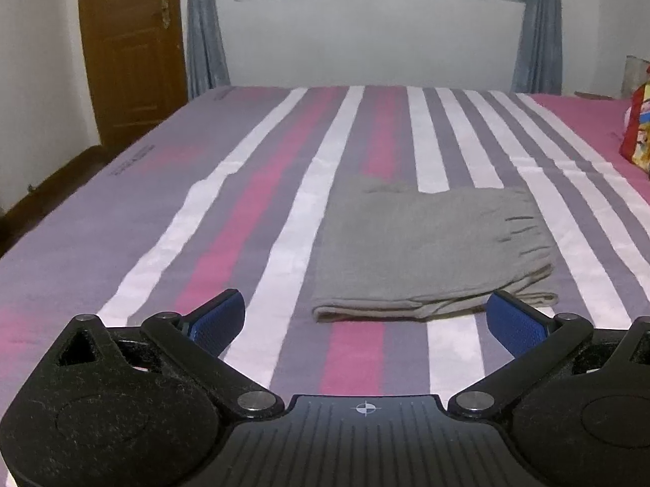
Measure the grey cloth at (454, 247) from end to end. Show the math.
True size ≈ 28.4 cm
Edge pixels: (318, 249), (553, 246)
Size in the image = √((553 - 318)² + (249 - 246)²) = 235 px
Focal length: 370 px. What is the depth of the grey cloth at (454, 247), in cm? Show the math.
Distance = focal length · true size / size in the image = 370 · 28.4 / 235 = 44.7 cm
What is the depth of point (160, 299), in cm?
41.0
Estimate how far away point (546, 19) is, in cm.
168.2
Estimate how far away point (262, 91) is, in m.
1.290
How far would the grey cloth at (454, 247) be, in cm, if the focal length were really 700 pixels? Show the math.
Distance = focal length · true size / size in the image = 700 · 28.4 / 235 = 84.6 cm
